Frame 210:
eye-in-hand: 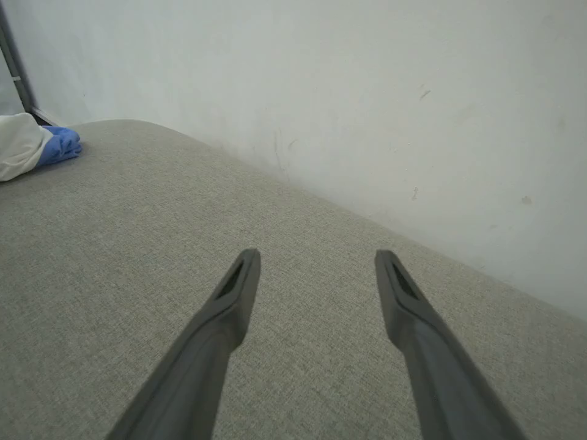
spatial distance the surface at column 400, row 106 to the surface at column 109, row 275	34.5 cm
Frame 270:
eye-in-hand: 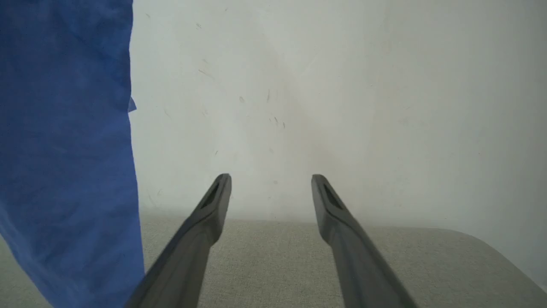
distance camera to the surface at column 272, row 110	47.5 cm
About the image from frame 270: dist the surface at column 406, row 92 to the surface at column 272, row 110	27.5 cm
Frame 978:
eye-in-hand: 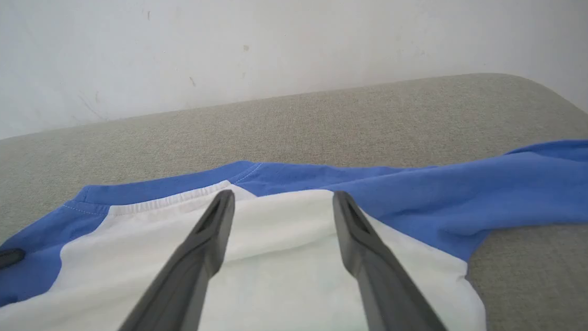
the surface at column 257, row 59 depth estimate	46.6 cm
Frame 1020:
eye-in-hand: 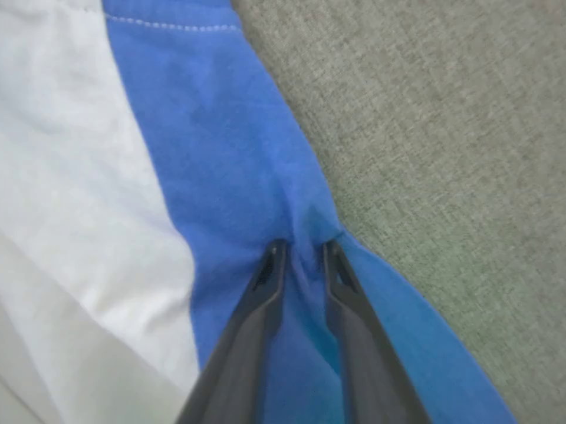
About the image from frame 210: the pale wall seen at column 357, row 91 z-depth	39.1 cm
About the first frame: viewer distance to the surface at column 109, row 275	22.3 cm
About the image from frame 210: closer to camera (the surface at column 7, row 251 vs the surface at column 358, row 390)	the surface at column 358, row 390
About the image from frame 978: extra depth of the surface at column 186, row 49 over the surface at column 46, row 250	26.4 cm
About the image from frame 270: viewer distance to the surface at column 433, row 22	36.5 cm
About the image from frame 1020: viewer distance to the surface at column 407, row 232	8.9 cm
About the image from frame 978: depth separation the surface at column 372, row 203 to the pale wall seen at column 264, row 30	24.4 cm
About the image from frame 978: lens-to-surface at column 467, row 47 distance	44.2 cm
